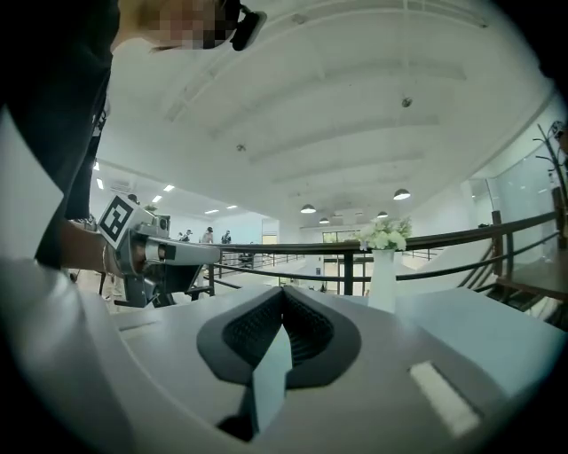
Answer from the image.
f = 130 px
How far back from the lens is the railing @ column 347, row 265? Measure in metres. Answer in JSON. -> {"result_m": 0.79}
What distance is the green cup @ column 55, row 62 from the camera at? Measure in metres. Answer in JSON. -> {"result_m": null}
